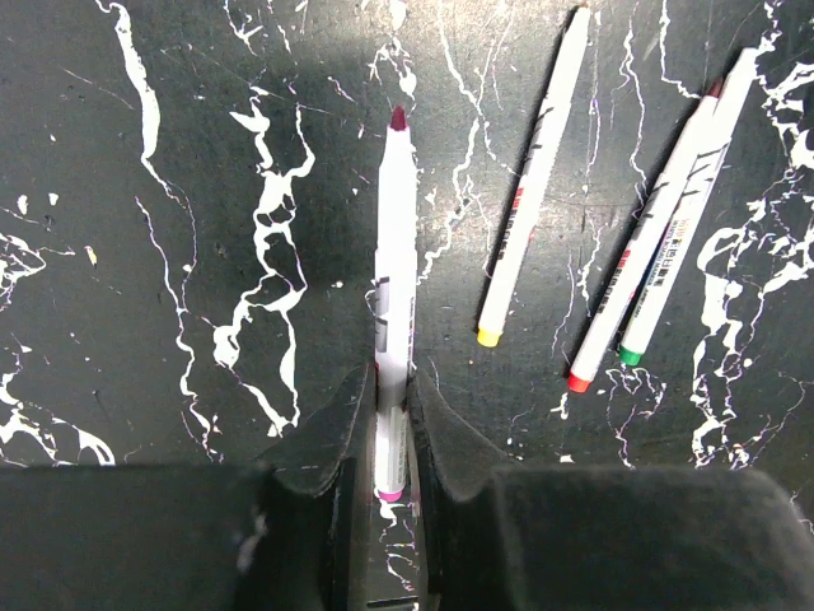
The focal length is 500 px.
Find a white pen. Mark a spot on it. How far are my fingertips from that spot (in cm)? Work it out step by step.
Where the fingertips would meet: at (391, 372), depth ≈ 14.9 cm
White pen: at (674, 247), depth ≈ 19.9 cm
Forward = object depth − fingertip depth = 19.9 − 14.9 = 5.0 cm
Right of the fingertips ≈ 11.3 cm
Down from the fingertips ≈ -4.3 cm
Total distance = √(forward² + right² + down²) = √(5.0² + 11.3² + (-4.3)²) = 13.1 cm
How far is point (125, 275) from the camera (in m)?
0.20
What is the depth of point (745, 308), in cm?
22.5
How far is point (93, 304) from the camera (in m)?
0.20
